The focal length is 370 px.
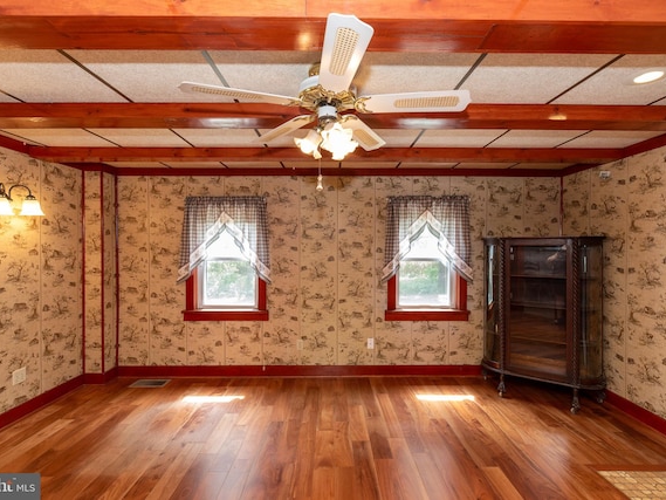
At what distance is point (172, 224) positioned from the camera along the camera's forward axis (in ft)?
14.7

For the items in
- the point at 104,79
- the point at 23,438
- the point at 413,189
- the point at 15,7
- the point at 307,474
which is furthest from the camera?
the point at 413,189

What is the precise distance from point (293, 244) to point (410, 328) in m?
1.77

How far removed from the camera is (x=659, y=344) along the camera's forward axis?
3.16 metres

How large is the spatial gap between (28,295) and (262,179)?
260 centimetres

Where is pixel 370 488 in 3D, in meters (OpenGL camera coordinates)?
(0.24, -1.56, -2.40)

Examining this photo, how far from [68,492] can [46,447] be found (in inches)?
29.7

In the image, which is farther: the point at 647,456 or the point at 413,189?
the point at 413,189

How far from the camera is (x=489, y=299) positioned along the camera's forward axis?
14.0ft

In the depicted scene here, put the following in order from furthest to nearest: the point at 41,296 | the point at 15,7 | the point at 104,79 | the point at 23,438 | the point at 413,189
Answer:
the point at 413,189 > the point at 41,296 > the point at 23,438 > the point at 104,79 > the point at 15,7

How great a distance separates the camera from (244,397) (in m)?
3.88

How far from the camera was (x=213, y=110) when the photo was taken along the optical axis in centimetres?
238

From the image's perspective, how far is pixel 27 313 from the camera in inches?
136

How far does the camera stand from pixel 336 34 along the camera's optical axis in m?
1.15

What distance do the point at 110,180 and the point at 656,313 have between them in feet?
18.9

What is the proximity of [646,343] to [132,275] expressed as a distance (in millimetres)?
5405

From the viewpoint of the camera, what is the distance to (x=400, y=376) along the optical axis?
4495 millimetres

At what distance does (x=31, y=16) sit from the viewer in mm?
1287

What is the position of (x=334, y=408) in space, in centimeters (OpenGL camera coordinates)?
(1, -155, -361)

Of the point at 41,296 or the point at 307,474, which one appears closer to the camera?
the point at 307,474

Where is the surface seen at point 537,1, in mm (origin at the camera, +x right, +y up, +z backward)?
(733, 888, -1315)

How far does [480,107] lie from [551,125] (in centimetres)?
56
